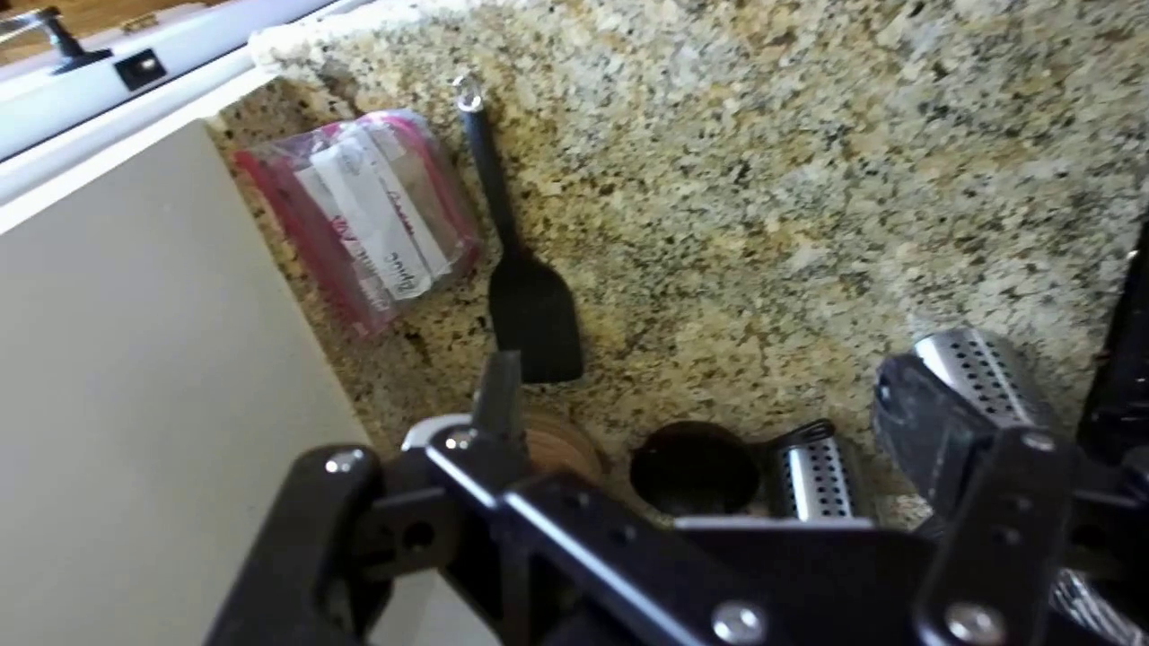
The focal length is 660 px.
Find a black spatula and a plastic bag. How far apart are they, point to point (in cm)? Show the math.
Black spatula: pixel (535, 315), depth ≈ 72.3 cm
Plastic bag: pixel (377, 216), depth ≈ 59.9 cm
Difference across the image ≈ 16.1 cm
Depth difference = 72.3 − 59.9 = 12.4 cm
Straight-line distance = √(difference across the image² + depth difference²) = √(16.1² + 12.4²) = 20.3 cm
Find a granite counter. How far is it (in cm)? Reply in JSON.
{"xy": [762, 179], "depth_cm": 61.2}
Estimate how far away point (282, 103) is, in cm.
61.1
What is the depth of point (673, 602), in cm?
7.2
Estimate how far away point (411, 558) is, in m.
0.12
